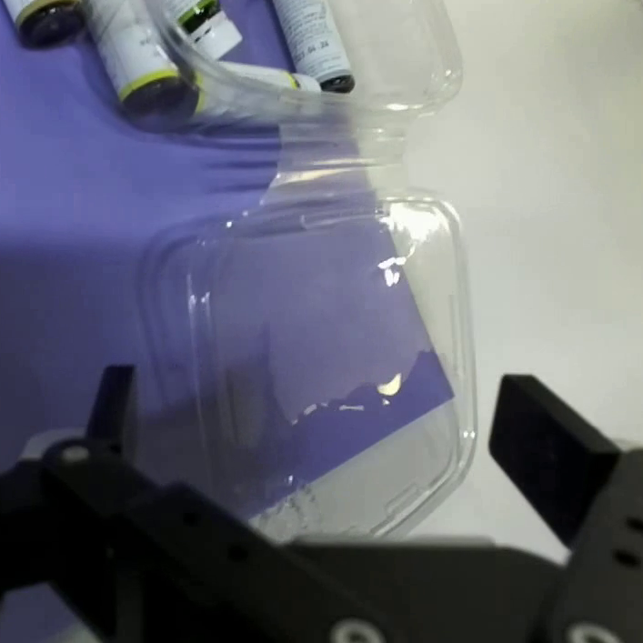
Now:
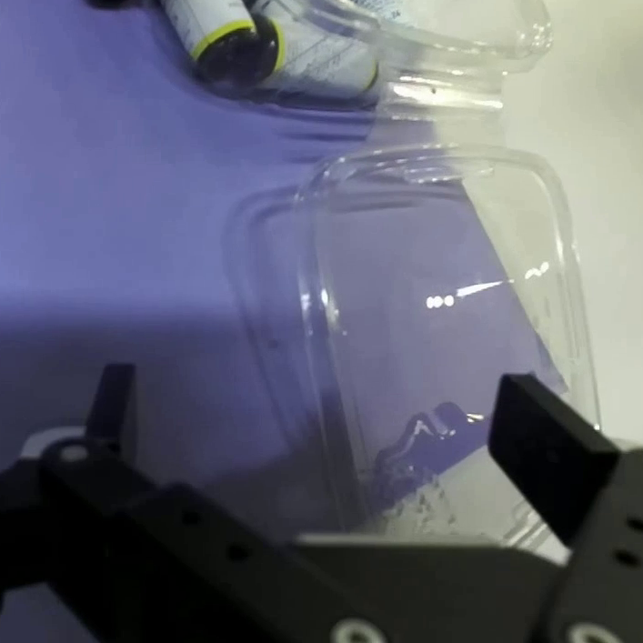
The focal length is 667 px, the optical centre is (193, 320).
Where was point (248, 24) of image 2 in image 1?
[171, 72]
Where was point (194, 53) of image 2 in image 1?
[120, 94]
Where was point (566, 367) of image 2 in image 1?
[452, 379]
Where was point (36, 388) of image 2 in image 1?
out of view
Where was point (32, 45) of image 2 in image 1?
out of view
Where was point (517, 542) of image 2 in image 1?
[374, 532]
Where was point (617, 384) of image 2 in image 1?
hidden
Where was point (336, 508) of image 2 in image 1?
hidden
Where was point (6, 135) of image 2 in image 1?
out of view
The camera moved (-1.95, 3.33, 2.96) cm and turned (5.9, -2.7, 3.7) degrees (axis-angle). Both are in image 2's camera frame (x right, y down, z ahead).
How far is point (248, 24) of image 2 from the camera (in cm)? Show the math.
Same point in image 1: (171, 72)
Lens distortion: small
Corrected for the turn = (171, 72) rotated by (-5.9, 2.7, -3.7) degrees = (189, 149)
Disparity in y = 149 - 24 = 125 px
Pixels from centre = 149 - 320 = -171 px
Depth = (focal length × move down - pixels from centre × move ahead) / disparity = (667 × 3.33 - (-171) × 2.96) / 125 = (2221.11 - (-506.16)) / 125 = 2727.27 / 125 = 21.8 cm
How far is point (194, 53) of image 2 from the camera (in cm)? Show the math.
Same point in image 1: (120, 94)
Lens distortion: small
Corrected for the turn = (120, 94) rotated by (-5.9, 2.7, -3.7) degrees = (142, 173)
Disparity in y = 173 - 53 = 120 px
Pixels from centre = 173 - 320 = -147 px
Depth = (focal length × move down - pixels from centre × move ahead) / disparity = (667 × 3.33 - (-147) × 2.96) / 120 = (2221.11 - (-435.12)) / 120 = 2656.23 / 120 = 22.1 cm
